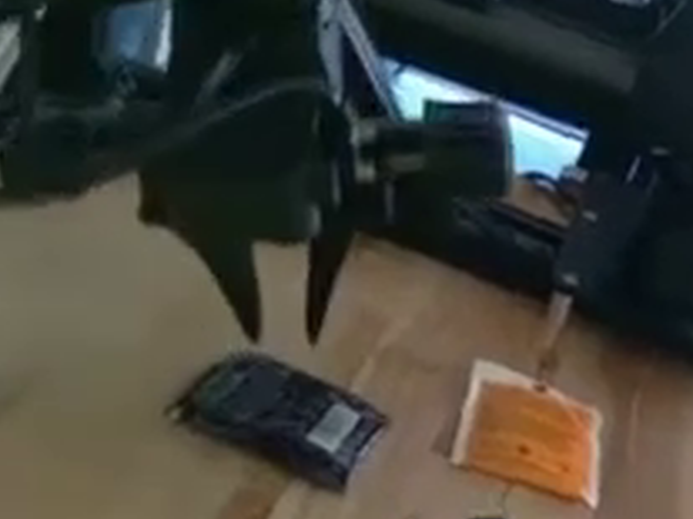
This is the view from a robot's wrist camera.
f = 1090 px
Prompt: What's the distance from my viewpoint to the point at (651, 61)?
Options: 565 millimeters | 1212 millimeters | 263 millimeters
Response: 565 millimeters

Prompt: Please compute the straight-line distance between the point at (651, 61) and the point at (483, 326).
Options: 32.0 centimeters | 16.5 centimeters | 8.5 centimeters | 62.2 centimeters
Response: 16.5 centimeters

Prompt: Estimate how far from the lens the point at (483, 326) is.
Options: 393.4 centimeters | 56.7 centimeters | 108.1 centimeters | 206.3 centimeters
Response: 56.7 centimeters

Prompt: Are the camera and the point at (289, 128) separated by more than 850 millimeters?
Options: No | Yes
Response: No

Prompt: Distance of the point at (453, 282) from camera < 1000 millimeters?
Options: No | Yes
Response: Yes

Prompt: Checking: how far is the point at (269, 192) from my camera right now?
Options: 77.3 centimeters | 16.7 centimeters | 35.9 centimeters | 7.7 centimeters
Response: 35.9 centimeters

